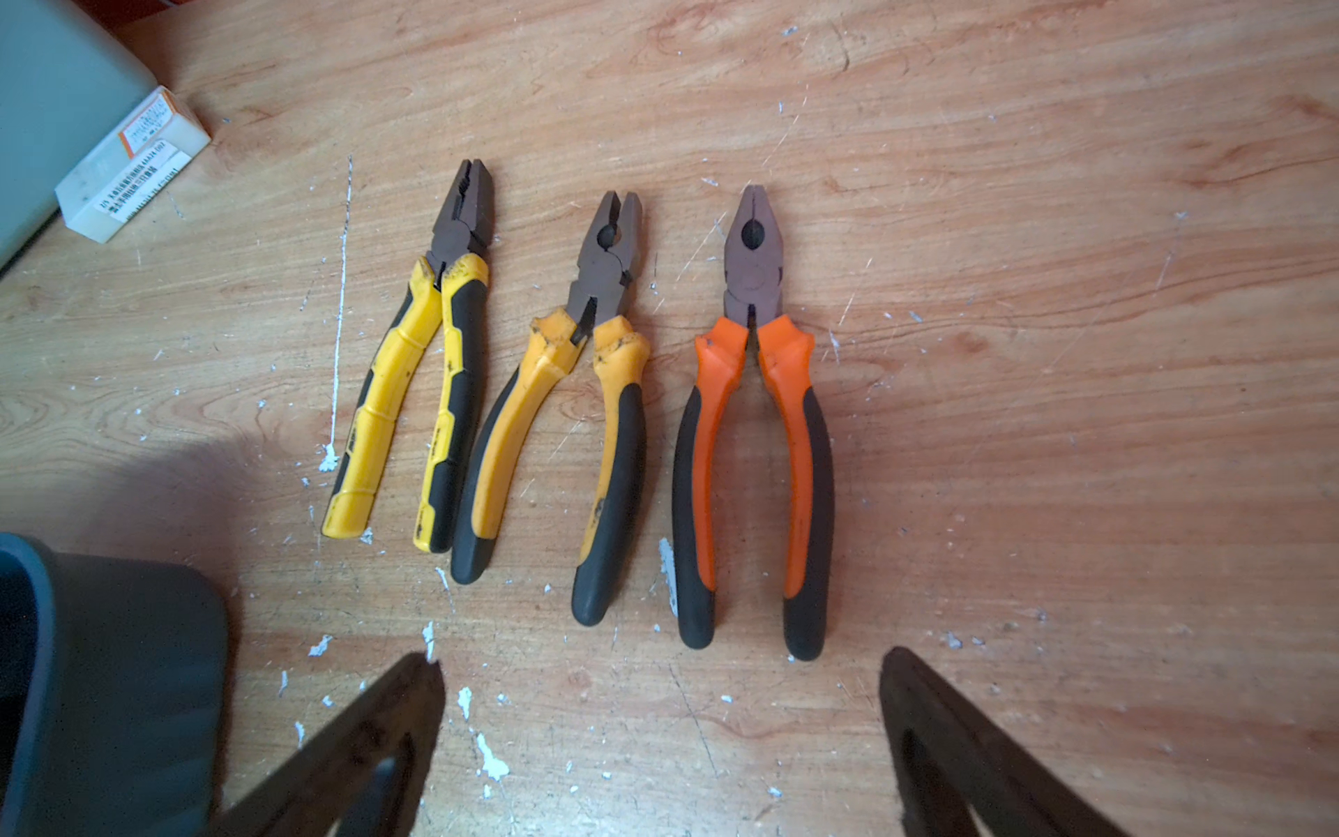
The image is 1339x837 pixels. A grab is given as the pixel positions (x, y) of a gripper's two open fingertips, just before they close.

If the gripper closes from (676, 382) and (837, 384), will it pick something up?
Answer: Yes

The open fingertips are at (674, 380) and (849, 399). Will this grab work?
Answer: Yes

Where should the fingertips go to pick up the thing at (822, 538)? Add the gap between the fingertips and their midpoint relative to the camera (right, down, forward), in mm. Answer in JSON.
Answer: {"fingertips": [[679, 352], [865, 466]], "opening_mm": 81, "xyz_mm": [42, -1, 179]}

